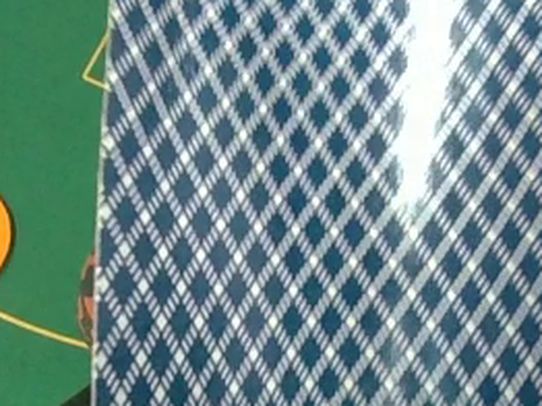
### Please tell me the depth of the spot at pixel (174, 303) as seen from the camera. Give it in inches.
The depth is 3.0 inches.

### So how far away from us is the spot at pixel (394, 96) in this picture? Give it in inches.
That's 3.2 inches.

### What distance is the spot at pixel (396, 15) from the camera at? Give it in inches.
3.2 inches, roughly.

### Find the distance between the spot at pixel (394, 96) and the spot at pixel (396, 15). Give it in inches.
~0.3 inches

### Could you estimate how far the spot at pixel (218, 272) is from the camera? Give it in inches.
It's roughly 3.0 inches from the lens.

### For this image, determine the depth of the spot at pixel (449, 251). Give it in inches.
Depth: 3.0 inches.

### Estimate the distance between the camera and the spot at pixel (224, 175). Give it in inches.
Somewhere near 3.1 inches.

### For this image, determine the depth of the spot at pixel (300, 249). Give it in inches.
Roughly 3.1 inches from the viewpoint.

